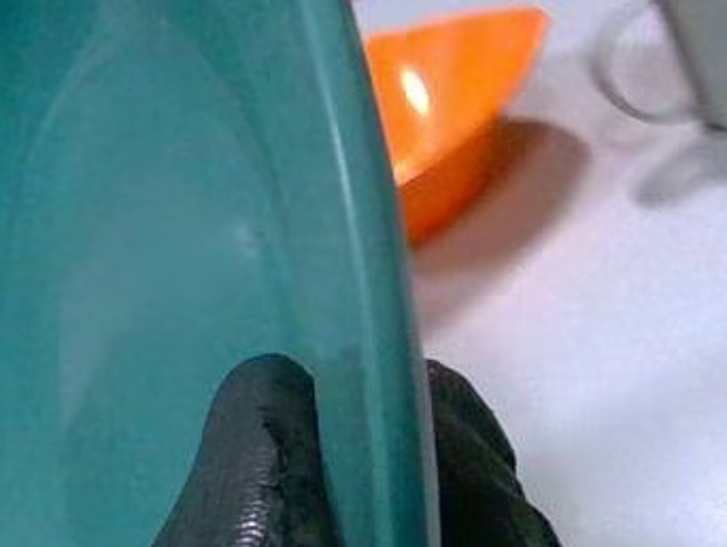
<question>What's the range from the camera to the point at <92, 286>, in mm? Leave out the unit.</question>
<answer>152</answer>
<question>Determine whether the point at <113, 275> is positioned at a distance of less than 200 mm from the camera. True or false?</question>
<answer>true</answer>
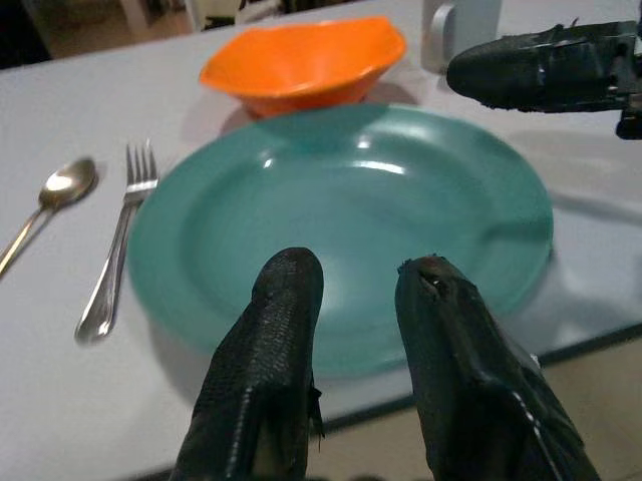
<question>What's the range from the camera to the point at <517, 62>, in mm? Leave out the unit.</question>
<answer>166</answer>
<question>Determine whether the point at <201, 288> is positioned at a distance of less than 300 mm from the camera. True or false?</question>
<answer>true</answer>
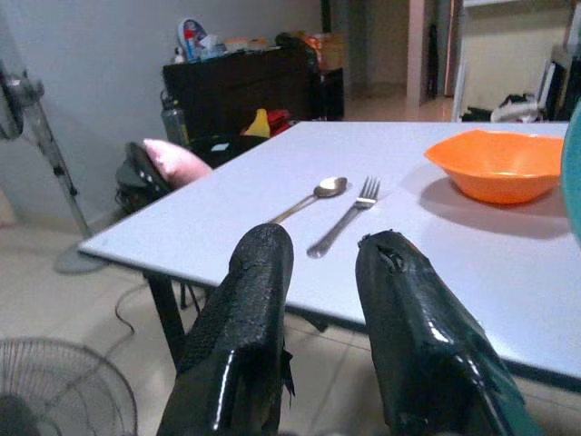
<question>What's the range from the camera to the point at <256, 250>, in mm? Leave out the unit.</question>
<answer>81</answer>
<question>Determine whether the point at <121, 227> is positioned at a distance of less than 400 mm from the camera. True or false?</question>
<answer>false</answer>
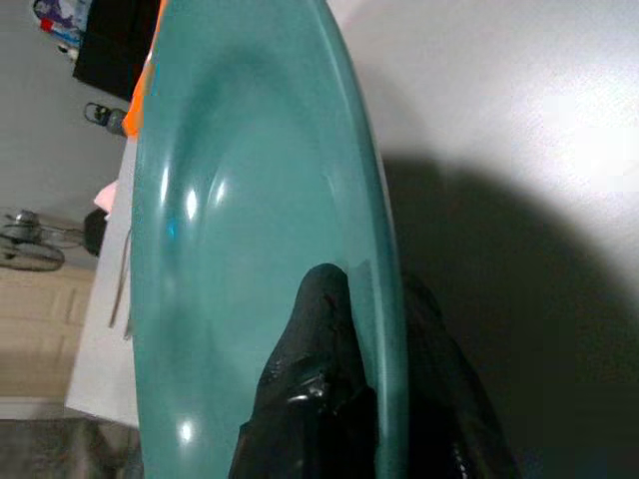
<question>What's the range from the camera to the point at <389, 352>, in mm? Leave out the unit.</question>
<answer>55</answer>
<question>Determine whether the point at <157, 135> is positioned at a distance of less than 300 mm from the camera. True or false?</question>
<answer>true</answer>
